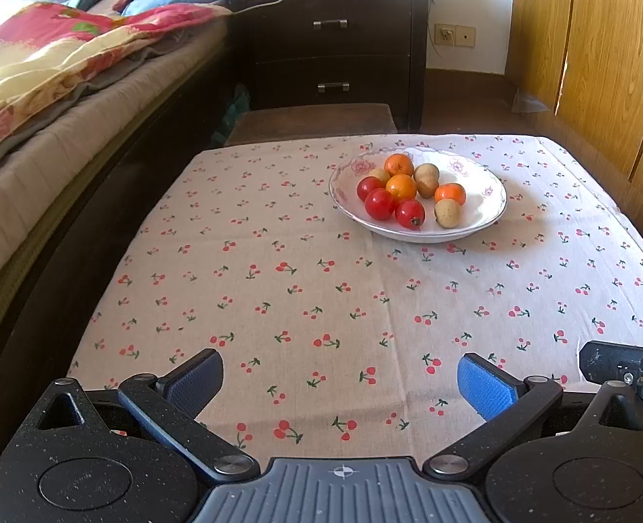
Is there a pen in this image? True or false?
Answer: False
Can you tell how far the dark nightstand is from the camera? In mm, please.
Answer: Depth: 926 mm.
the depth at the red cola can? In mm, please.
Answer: I don't see a red cola can.
Could you work out the distance between the dark stool at <314, 118> and pixel <528, 418>? In mm, please.
Answer: Straight line: 609 mm.
What's the depth of pixel <187, 249> in this frame? In mm, please.
Answer: 356 mm or so.
How far away does the bed at <50, 102> sit from the point where this was shot? In mm, please.
Answer: Close to 306 mm.
